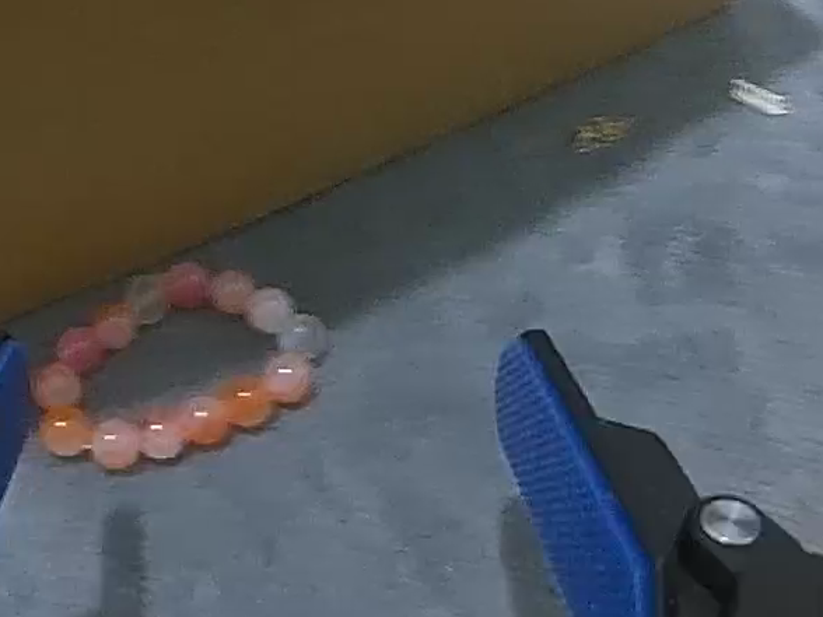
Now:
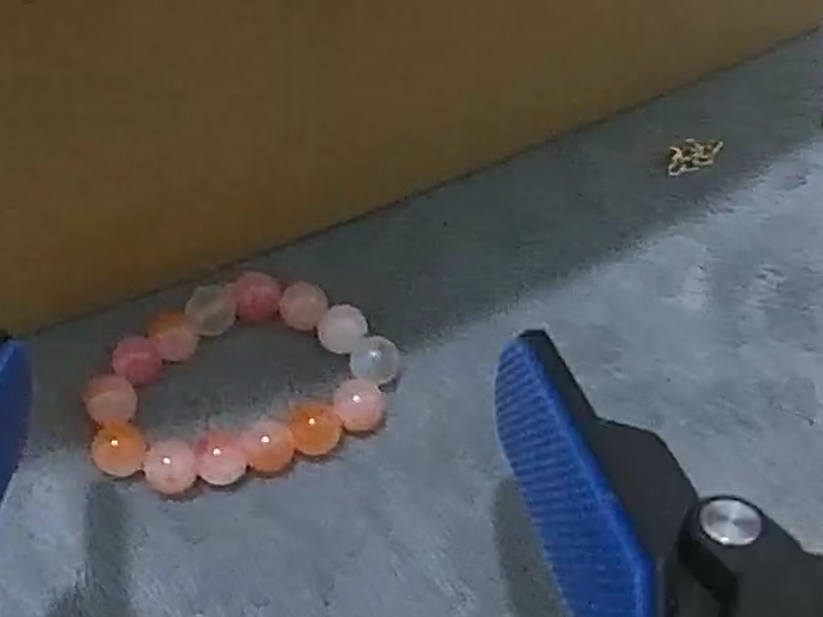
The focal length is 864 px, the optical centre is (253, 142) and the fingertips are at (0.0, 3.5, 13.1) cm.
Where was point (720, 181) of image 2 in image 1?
[630, 154]
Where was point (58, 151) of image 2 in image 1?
out of view
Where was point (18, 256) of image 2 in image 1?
out of view
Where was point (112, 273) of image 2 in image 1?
[56, 270]
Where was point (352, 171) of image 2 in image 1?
[268, 160]
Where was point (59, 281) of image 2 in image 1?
[8, 280]
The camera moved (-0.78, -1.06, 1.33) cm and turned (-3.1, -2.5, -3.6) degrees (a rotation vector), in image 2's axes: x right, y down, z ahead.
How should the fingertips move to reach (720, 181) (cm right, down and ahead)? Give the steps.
Same point in image 1: (630, 154)
Lens distortion: large, but it has little effect on this depth
Without the rotation = (630, 154) rotated by (3.1, 2.5, 3.6) degrees = (676, 132)
Disparity in y = 132 - 181 = -49 px
Pixels from centre = 132 - 142 = -10 px
Depth = (focal length × move down - pixels from centre × move ahead) / disparity = (864 × (-1.06) - (-10) × 1.33) / (-49) = (-915.84 - (-13.3)) / (-49) = -902.54 / (-49) = 18.4 cm
Right of the camera ≈ 11.1 cm
Down from the camera ≈ 0.9 cm
Offset = (right, down, depth) - fingertips = (11.1, 0.9, 18.4) - (0.0, 3.5, 13.1) = (11.1, -2.6, 5.3) cm
Between the fingers? no
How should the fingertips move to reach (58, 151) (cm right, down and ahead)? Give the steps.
Same point in image 1: out of view, so can't triangulate
Estimated depth ≈ 12.6 cm
Right of the camera = (x - centre x) × depth / focal length = (58 - 253) × 12.6 / 864 = -2.8 cm
Down from the camera = (y - centre y) × depth / focal length = (151 - 142) × 12.6 / 864 = 0.1 cm
Offset = (right, down, depth) - fingertips = (-2.8, 0.1, 12.6) - (0.0, 3.5, 13.1) = (-2.8, -3.4, -0.5) cm
Between the fingers? no
